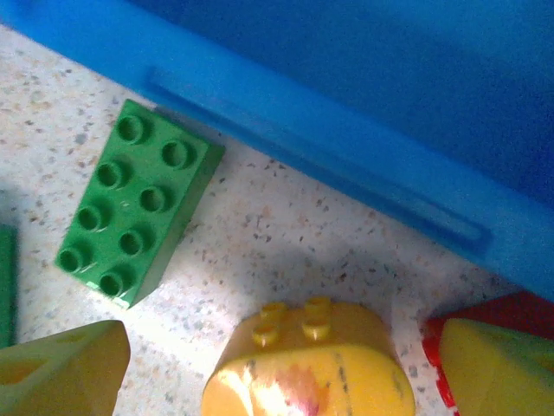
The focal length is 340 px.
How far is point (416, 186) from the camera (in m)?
0.06
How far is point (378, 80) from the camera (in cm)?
11.2
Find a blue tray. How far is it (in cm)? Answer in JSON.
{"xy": [414, 104], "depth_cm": 11.2}
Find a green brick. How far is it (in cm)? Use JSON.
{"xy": [6, 233], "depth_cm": 13.2}
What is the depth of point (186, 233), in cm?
12.9
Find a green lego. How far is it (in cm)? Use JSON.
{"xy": [151, 178], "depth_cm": 10.9}
